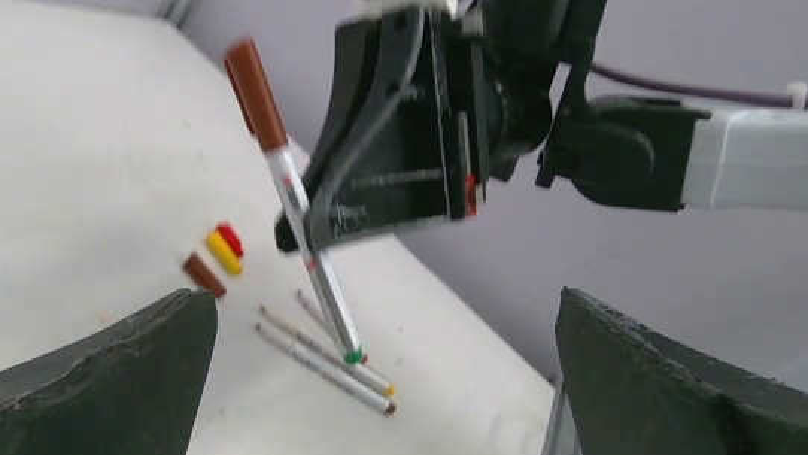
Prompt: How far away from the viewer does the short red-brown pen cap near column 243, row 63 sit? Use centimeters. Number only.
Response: 20.7

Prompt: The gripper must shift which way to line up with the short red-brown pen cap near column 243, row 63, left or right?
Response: left

